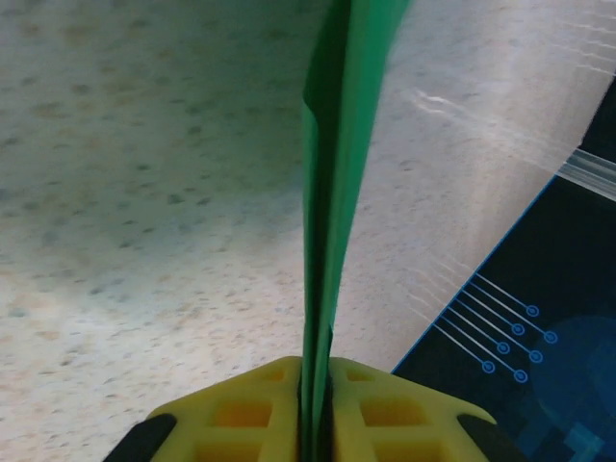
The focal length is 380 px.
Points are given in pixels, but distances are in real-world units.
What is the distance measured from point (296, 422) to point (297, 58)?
0.097 metres

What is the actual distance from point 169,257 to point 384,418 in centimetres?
8.2

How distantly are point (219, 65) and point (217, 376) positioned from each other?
14.6cm

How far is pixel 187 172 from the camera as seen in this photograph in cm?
10.7

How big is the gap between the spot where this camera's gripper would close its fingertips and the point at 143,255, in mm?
62

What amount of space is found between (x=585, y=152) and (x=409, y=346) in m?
0.446

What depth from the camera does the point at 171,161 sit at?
0.102 m

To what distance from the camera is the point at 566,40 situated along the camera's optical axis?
0.892 ft

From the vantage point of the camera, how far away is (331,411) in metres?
0.070

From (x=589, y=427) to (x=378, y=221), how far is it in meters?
0.505

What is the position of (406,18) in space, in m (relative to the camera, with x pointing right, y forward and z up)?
(0.036, 0.136, 0.079)

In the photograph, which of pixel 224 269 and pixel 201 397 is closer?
pixel 201 397

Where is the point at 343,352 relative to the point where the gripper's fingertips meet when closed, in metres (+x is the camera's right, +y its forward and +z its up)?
(0.026, 0.219, -0.063)

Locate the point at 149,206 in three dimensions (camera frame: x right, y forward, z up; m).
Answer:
(-0.045, 0.105, 0.008)

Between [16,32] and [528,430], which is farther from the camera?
[528,430]

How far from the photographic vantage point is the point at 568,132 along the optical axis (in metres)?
0.468

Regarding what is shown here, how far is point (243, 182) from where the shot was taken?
0.409 ft

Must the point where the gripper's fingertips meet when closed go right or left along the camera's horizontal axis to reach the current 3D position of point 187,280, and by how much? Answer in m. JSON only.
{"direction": "left", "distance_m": 0.044}

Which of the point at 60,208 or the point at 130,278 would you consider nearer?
the point at 60,208

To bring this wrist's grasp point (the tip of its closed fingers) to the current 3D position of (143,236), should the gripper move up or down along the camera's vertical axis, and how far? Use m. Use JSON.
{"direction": "up", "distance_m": 0.034}

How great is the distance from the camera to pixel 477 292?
2.001ft

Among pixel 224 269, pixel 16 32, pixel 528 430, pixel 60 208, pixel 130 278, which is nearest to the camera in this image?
pixel 16 32

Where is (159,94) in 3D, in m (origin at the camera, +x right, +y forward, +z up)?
(-0.036, 0.089, 0.033)

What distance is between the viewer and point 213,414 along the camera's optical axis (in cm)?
6.7

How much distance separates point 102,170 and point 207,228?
0.041m

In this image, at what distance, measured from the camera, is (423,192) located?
0.240 meters

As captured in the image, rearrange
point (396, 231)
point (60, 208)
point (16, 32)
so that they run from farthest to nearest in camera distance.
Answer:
point (396, 231), point (60, 208), point (16, 32)
